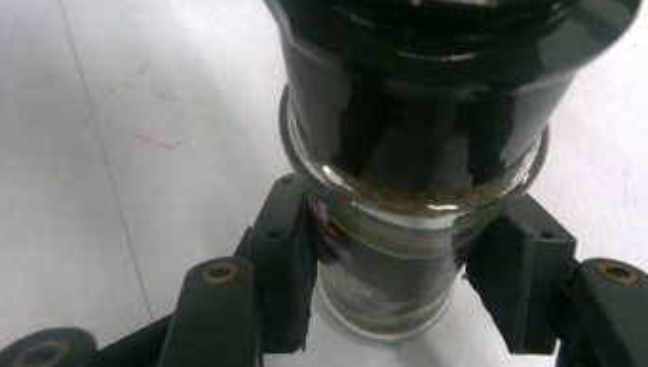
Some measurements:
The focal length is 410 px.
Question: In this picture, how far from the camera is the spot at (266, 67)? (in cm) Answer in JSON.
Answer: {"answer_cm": 18.4}

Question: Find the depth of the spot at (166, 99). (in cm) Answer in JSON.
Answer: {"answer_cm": 17.6}

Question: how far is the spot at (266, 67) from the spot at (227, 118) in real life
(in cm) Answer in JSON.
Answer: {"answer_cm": 3.2}

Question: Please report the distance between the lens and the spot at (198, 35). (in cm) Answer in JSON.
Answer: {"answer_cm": 19.8}

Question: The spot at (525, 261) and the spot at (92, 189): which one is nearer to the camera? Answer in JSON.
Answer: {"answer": "spot at (525, 261)"}

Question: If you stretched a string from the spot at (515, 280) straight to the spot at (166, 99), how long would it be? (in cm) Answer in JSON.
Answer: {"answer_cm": 15.3}

